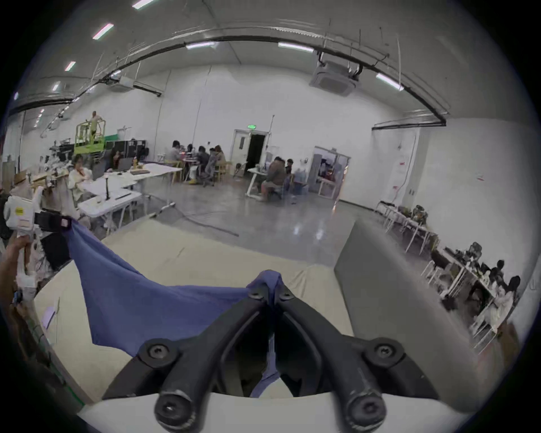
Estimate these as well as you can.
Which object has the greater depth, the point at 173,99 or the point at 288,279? For the point at 173,99 versus the point at 288,279, the deeper object is the point at 173,99.
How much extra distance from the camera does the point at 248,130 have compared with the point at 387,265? Compared with the point at 387,265, the point at 248,130 is farther from the lens by 5.54 m.
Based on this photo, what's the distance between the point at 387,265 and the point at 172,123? The vector from the point at 387,265 to the point at 172,123 has a length of 9.18 m.
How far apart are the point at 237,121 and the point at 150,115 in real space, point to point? Between the point at 237,121 and the point at 150,115, the distance is 5.25 m.
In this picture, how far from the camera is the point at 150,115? The point at 150,115 lies at roughly 5.94 m from the camera.
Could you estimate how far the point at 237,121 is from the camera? The distance from the camera to the point at 237,121 comes out to 6.09 m.
